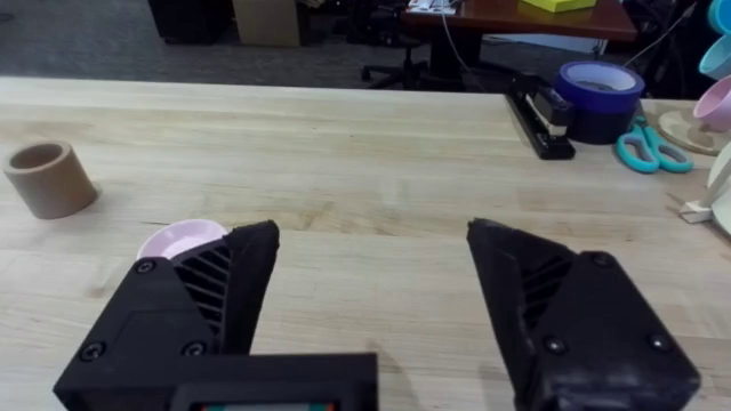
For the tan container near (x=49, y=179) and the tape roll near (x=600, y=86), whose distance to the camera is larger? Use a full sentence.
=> Of the tan container near (x=49, y=179) and the tape roll near (x=600, y=86), the camera is farther from the tape roll.
